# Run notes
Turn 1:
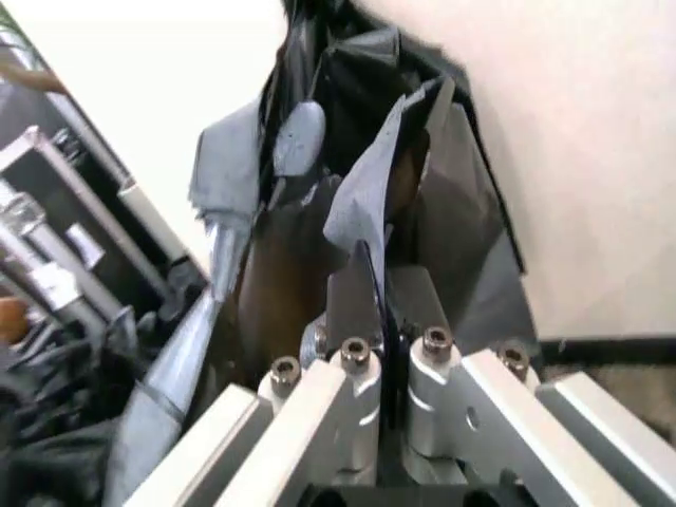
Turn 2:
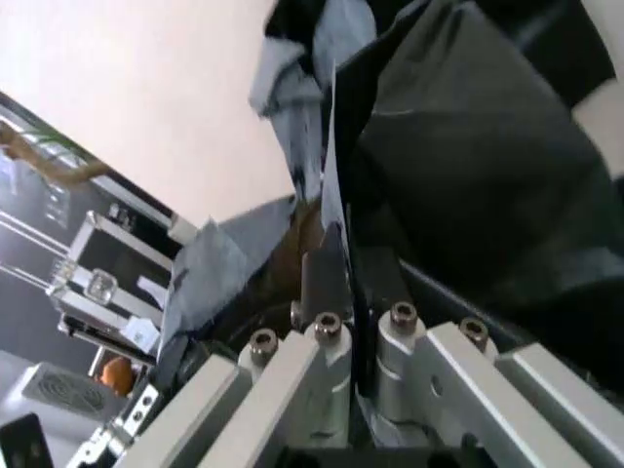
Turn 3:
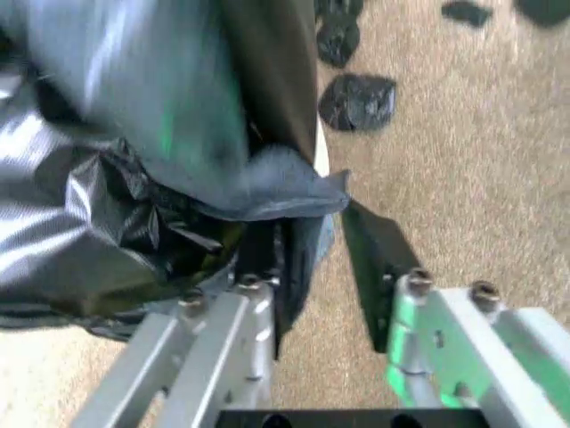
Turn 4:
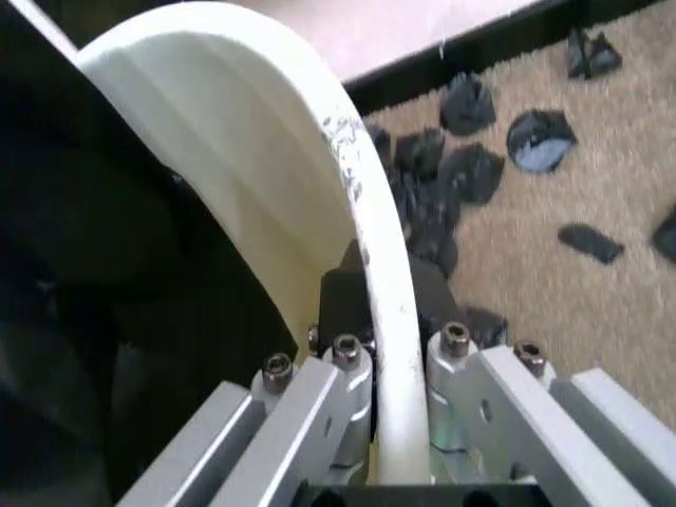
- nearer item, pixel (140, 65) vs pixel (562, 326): pixel (140, 65)
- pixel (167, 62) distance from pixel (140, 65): 15 mm
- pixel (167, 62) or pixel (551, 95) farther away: pixel (551, 95)
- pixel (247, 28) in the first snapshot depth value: 491 mm
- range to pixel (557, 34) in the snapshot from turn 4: 423 mm
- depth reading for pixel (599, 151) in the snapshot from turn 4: 374 mm
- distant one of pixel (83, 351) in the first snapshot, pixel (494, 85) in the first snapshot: pixel (83, 351) in the first snapshot
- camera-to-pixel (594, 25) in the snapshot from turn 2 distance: 345 mm
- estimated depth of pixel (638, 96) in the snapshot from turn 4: 376 mm
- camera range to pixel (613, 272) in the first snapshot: 487 mm
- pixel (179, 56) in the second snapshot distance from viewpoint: 507 mm
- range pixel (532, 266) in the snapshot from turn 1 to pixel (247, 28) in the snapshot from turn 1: 503 mm
